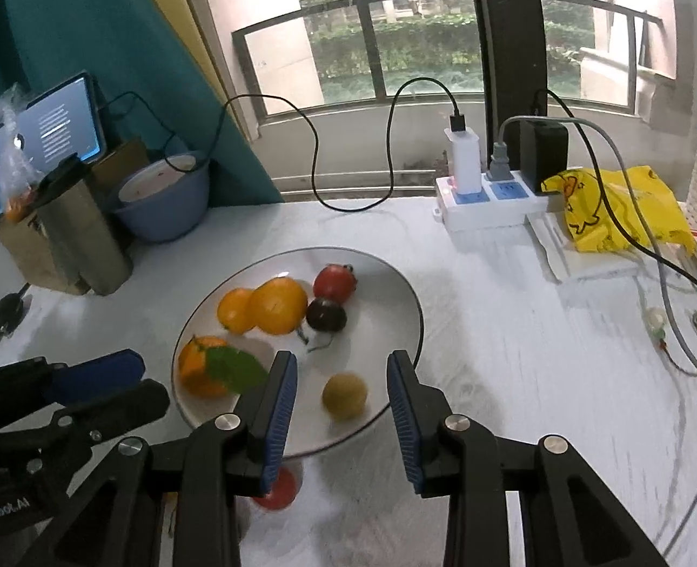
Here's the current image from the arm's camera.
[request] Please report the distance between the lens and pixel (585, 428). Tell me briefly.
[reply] Seen from the camera, pixel (585, 428) lies at a depth of 0.14 meters.
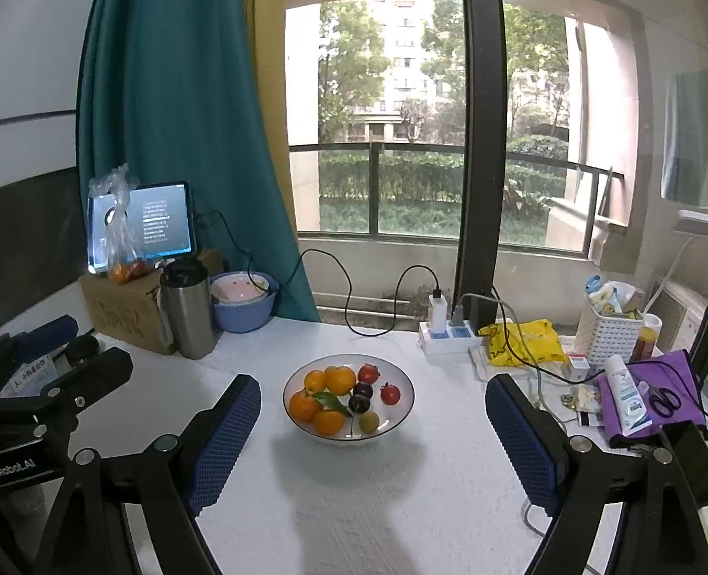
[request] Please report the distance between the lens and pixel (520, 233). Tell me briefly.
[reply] Seen from the camera, pixel (520, 233) lies at a depth of 1.97 meters.
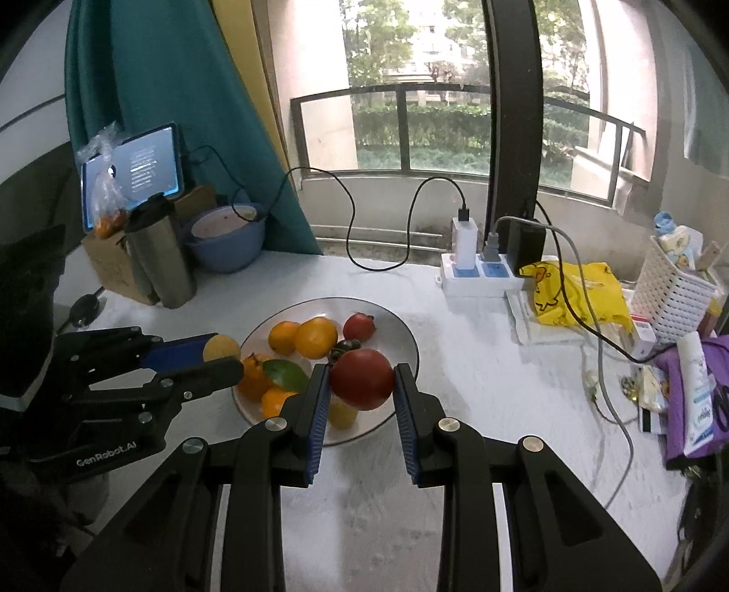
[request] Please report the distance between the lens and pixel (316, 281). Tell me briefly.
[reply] Seen from the camera, pixel (316, 281) lies at a depth of 0.40 meters.
